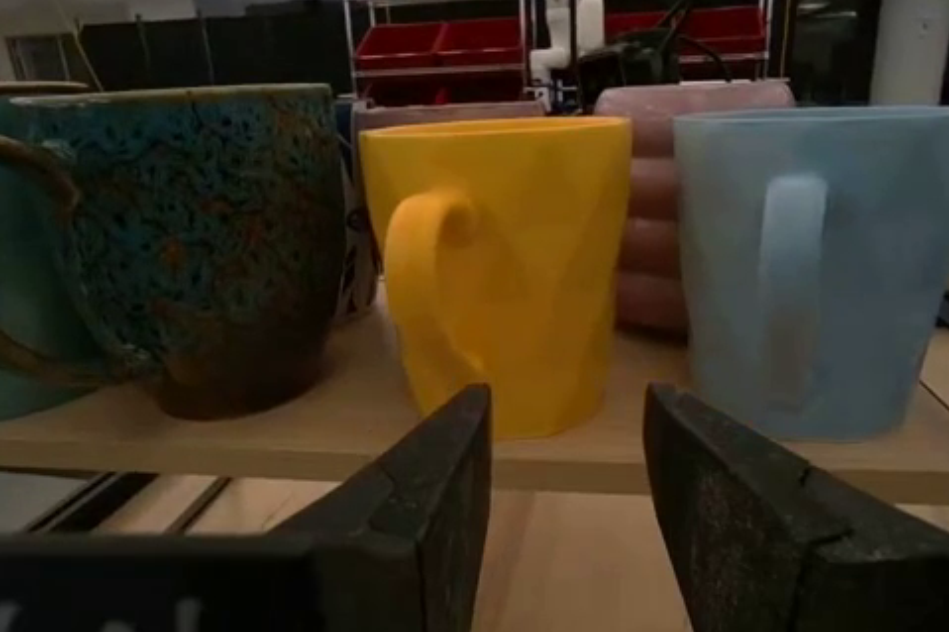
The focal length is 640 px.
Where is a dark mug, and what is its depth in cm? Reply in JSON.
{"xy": [187, 175], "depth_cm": 19.3}
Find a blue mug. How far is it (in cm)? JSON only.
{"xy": [825, 189], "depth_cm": 16.1}
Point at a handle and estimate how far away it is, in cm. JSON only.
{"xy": [789, 260], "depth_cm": 15.7}
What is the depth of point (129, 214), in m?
0.193
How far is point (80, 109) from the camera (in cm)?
18.3
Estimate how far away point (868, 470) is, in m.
0.191
